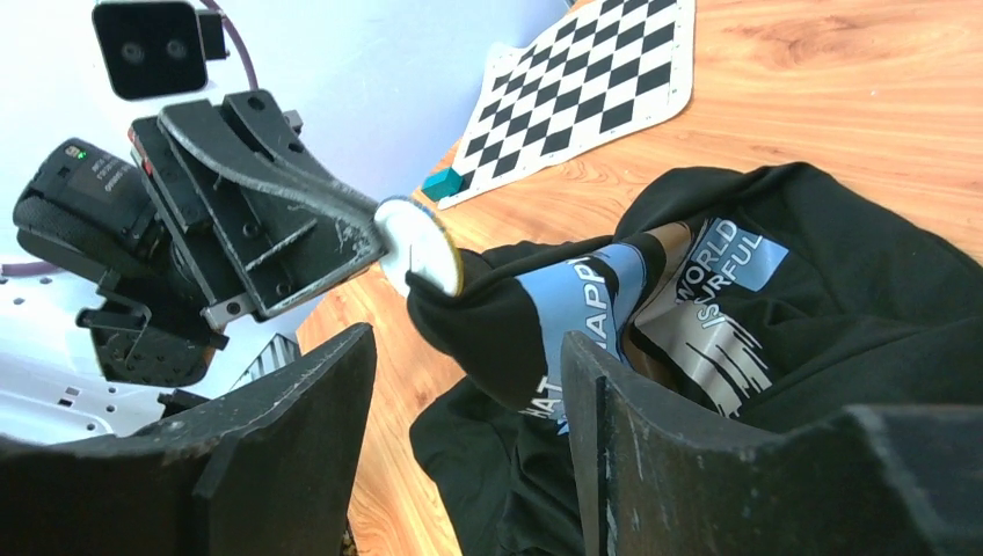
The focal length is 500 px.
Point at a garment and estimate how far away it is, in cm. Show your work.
Location: (698, 289)
Opposite edges: (412, 442), (945, 242)
Size in the image = sqrt((945 - 412)^2 + (442 - 242)^2) = 569 px
Actual size: about 34.0 cm
Distance from the camera = focal length * actual size / size in the image = 500 * 34.0 / 569 = 29.9 cm
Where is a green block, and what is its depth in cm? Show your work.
Location: (445, 182)
Opposite edges: (423, 192), (460, 176)
Size in the image = sqrt((460 - 423)^2 + (192 - 176)^2) = 40 px
Actual size: about 5.5 cm
Distance from the camera = focal length * actual size / size in the image = 500 * 5.5 / 40 = 68.8 cm
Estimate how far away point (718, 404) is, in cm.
26.4
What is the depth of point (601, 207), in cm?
44.6
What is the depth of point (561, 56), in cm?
67.9
